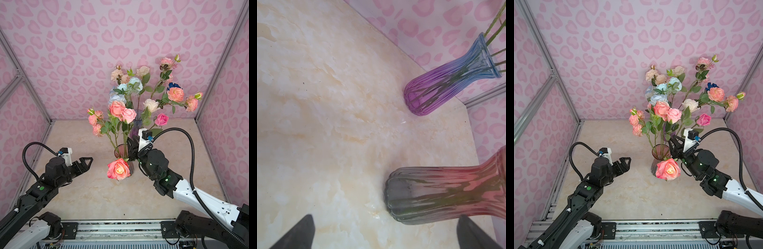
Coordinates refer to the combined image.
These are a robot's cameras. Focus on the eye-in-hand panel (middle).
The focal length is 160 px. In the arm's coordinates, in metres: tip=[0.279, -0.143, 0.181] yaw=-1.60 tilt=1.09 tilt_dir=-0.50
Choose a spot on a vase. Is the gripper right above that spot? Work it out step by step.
Vase: pixel (445, 195)
Where the gripper would land: (295, 219)
Offset right in the picture: about 0.168 m
Offset up in the picture: about 0.028 m
Picture right, in the arm's axes = (cos(yaw), sin(yaw)) = (cos(-1.60), sin(-1.60)) = (-0.029, -1.000)
Picture up, in the arm's axes = (-sin(yaw), cos(yaw)) = (1.000, -0.029)
Move = offset right * picture right + offset up * picture up = 0.168 * (-0.029, -1.000) + 0.028 * (1.000, -0.029) = (0.023, -0.169) m
Goal = tip + move = (0.279, -0.143) + (0.023, -0.169) = (0.302, -0.312) m
Distance to move = sqrt(0.023^2 + (-0.169)^2) = 0.171 m
Lined up (within 0.02 m)? 0.171 >= 0.02, so no
